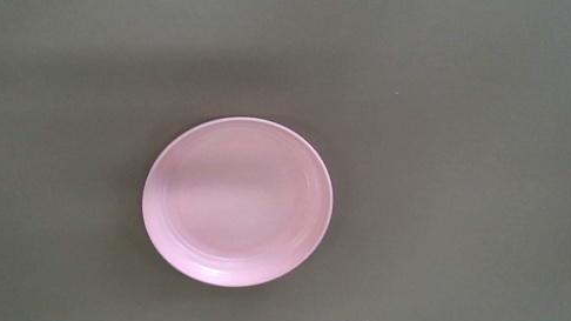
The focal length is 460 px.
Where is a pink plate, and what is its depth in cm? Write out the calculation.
Pixel: (236, 201)
Opposite edges: (143, 202), (331, 202)
Span in the image = 331 - 143 = 188 px
True span ≈ 19.7 cm
Depth = focal length × true span / span in the image = 460 × 19.7 / 188 = 48.2 cm
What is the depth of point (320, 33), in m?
0.435
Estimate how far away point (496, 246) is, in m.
0.554
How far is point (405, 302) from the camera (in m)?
0.578
